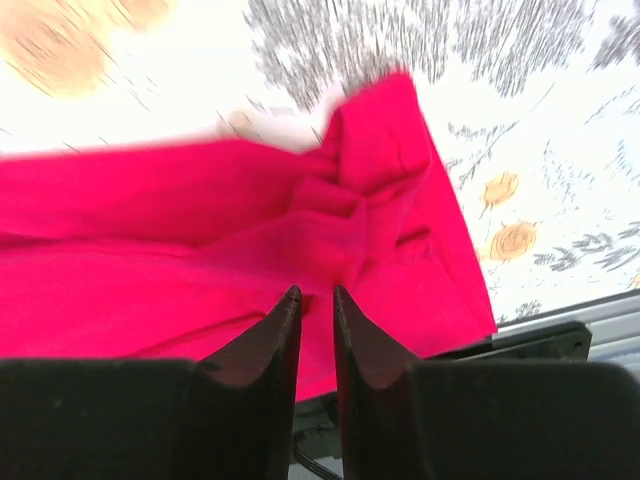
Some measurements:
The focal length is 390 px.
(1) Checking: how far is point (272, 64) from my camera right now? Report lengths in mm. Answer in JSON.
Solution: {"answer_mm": 163}
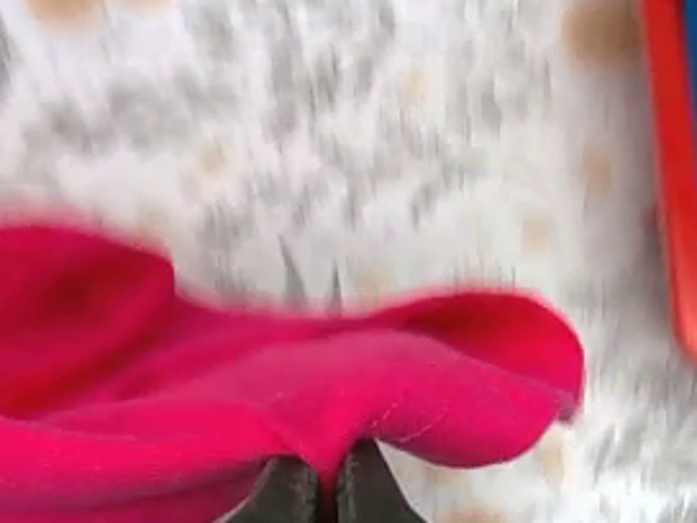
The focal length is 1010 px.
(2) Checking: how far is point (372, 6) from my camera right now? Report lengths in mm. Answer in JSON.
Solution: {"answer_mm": 489}
